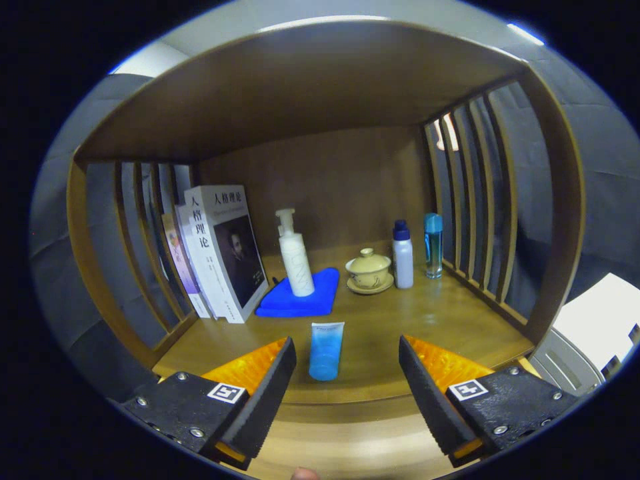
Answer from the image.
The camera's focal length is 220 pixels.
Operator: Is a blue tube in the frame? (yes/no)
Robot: yes
